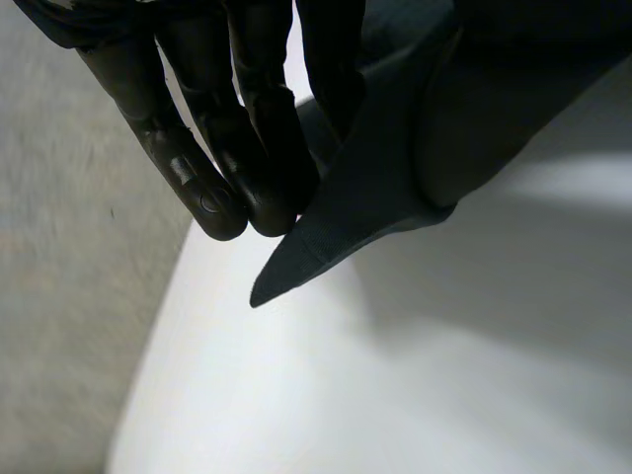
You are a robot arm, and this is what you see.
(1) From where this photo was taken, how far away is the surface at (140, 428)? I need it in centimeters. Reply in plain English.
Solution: The camera sees the surface at (140, 428) at a depth of 48.1 centimeters.
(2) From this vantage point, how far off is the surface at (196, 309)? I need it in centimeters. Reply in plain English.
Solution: The z-distance from the camera to the surface at (196, 309) is 46.1 centimeters.
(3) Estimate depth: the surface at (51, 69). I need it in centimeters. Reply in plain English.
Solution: Relative to the camera, the surface at (51, 69) sits at a depth of 43.8 centimeters.
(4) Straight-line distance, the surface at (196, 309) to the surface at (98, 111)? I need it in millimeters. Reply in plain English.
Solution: Taking depth into account, the surface at (196, 309) and the surface at (98, 111) are 270 millimeters apart.
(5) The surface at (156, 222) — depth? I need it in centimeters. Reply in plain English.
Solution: Seen from the camera, the surface at (156, 222) lies at a depth of 52.7 centimeters.
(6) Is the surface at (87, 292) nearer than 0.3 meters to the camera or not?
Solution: no
